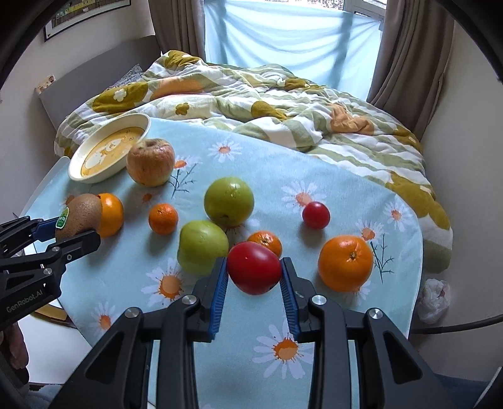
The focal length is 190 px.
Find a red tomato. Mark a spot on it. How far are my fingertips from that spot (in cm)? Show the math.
Where the fingertips would meet: pixel (253, 268), depth ≈ 12.9 cm
Red tomato: pixel (254, 267), depth ≈ 10.5 cm
Forward = object depth - fingertip depth = 10.5 - 12.9 = -2.4 cm
Right of the fingertips ≈ 0.0 cm
Down from the fingertips ≈ -0.7 cm
Total distance = √(forward² + right² + down²) = √((-2.4)² + 0.0² + (-0.7)²) = 2.5 cm
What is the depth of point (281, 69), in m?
0.965
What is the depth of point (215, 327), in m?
0.072
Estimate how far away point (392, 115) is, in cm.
89.3
